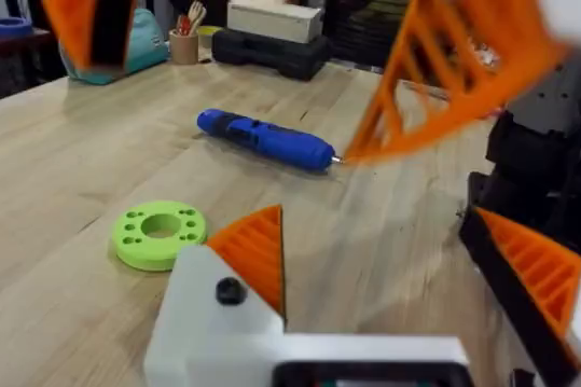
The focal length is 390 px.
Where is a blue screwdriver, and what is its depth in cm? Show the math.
Position in the image: (264, 141)
Edge pixels: (197, 117), (339, 162)
Size in the image = √((339 − 197)² + (162 − 117)²) = 149 px
True size ≈ 21.6 cm
Distance = focal length × true size / size in the image = 390 × 21.6 / 149 = 56.5 cm
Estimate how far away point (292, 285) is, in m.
0.369
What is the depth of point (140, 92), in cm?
69.8
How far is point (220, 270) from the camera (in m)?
0.145
